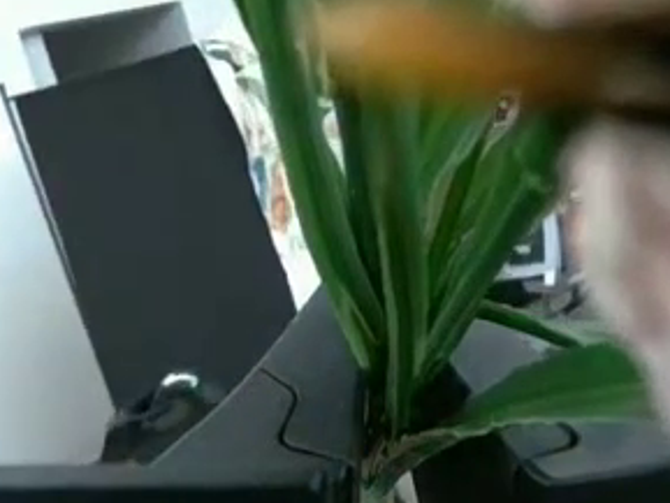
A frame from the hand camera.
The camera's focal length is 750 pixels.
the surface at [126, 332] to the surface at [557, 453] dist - 2.6 metres
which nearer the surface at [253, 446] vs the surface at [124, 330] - the surface at [253, 446]
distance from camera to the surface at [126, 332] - 2.6 metres
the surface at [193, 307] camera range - 2.6 metres
